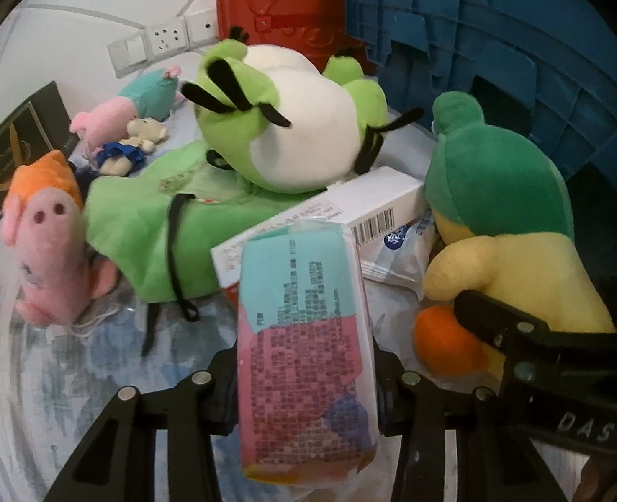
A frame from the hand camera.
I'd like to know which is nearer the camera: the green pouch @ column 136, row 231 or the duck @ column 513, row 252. The duck.
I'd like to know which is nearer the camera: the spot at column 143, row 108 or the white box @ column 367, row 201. The white box @ column 367, row 201.
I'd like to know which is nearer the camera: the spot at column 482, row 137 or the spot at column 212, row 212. The spot at column 482, row 137.
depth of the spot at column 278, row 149 5.3 inches.
